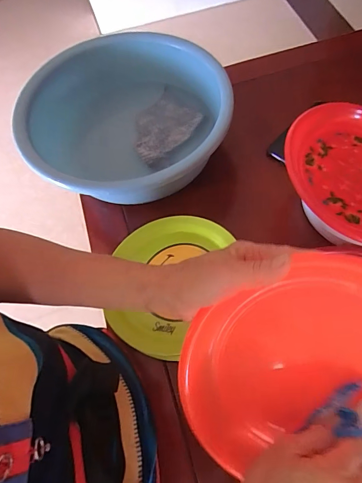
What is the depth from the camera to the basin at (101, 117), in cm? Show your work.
Opposite edges: (12, 114), (232, 114)
Physical size across the line of sight ~ 35.7 cm
Apparent size = 232 - 12 = 220 px
Focal length ~ 340 px
Distance = focal length * physical size / apparent size = 340 * 35.7 / 220 = 55.2 cm
